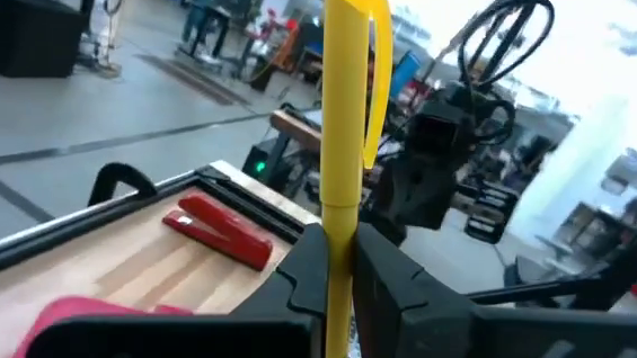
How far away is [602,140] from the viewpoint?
14.438 feet

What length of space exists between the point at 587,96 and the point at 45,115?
18.177 ft

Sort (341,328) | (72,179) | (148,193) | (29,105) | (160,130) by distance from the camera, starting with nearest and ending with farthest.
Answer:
(341,328) < (148,193) < (72,179) < (29,105) < (160,130)

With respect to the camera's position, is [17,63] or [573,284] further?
[17,63]

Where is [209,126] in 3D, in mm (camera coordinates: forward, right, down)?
(3726, -1128, -539)

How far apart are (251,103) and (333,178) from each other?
17.463 feet

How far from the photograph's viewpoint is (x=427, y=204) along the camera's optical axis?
0.39 metres

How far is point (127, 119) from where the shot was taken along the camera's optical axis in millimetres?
2944

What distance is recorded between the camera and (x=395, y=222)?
0.41 metres

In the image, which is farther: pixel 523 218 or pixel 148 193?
pixel 523 218

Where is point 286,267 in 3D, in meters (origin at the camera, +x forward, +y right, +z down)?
(0.076, -0.007, 0.019)

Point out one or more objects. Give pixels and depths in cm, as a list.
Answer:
- long thin yellow stick (342, 108): 8.8 cm

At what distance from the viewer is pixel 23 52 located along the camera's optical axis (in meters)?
2.62

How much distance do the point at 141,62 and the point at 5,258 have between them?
4859 millimetres

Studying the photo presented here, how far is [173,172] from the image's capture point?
255.3cm

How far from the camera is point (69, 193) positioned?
6.057 feet

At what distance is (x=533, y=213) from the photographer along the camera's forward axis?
4.76 meters

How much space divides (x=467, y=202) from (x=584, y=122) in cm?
518.3
